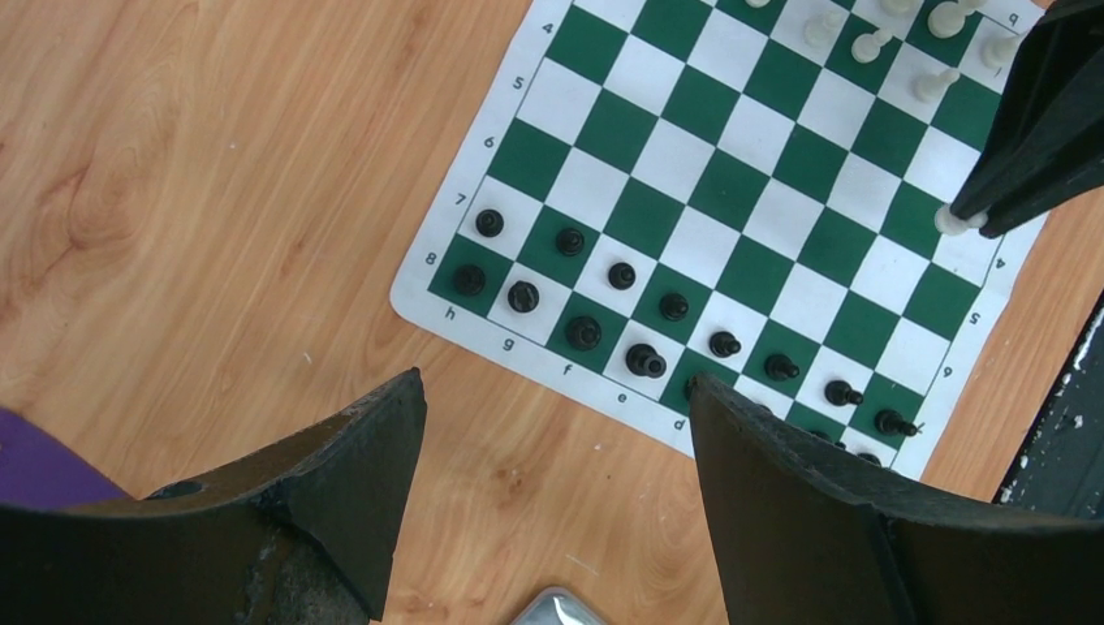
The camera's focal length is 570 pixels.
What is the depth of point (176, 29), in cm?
31.1
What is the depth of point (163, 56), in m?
0.31
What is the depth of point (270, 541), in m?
0.07
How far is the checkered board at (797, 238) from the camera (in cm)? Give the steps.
Actual size ≈ 37.5 cm
Opposite edges: (415, 238), (1034, 238)
Size in pixels = 1034 − 415 = 619 px
Depth = focal length × actual size / size in pixels = 570 × 37.5 / 619 = 34.5 cm
